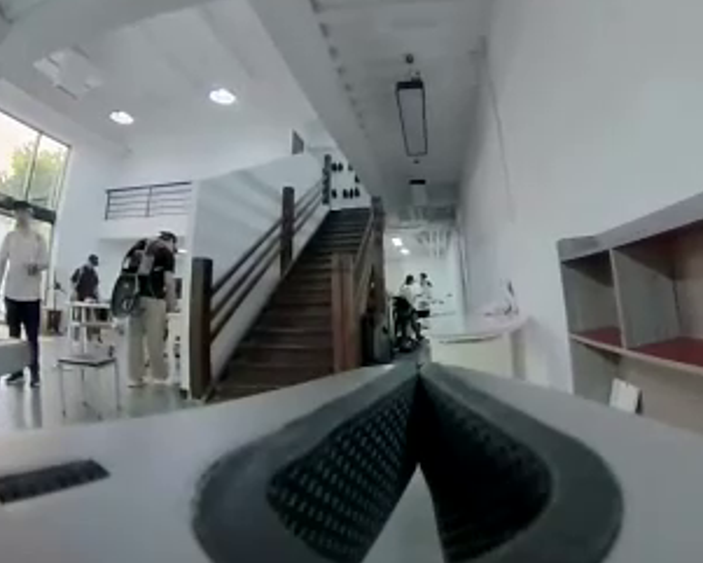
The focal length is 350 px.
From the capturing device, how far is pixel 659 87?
1.508 feet

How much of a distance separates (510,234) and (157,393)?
341.3cm

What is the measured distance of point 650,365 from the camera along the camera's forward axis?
66.4 cm

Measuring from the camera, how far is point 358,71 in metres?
2.381

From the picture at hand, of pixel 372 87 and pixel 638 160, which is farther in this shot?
pixel 372 87

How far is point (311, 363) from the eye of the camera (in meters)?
3.495

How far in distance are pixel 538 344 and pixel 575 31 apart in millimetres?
1416

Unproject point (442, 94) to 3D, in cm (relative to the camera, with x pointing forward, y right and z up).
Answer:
(264.0, 74.9, 157.9)

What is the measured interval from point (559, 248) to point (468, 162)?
2922mm

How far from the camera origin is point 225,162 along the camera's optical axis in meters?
6.674

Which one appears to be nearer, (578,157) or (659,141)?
(659,141)

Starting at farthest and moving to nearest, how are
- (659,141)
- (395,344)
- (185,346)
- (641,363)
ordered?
(395,344), (185,346), (641,363), (659,141)

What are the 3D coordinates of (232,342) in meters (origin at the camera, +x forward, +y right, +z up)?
(3.804, -1.246, -0.655)

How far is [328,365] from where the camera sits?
342.0cm

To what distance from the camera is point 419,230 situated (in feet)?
19.710

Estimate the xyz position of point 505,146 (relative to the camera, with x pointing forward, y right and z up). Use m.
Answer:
(1.843, 0.908, 0.784)

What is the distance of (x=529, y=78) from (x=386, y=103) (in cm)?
180.6

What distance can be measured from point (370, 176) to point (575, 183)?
11.495ft

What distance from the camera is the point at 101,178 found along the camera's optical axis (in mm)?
6964

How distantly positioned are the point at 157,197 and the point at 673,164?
8.062 meters

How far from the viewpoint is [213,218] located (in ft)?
11.760

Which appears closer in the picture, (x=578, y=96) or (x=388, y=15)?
(x=578, y=96)

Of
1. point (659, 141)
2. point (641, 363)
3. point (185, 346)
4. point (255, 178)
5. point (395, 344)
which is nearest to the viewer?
point (659, 141)
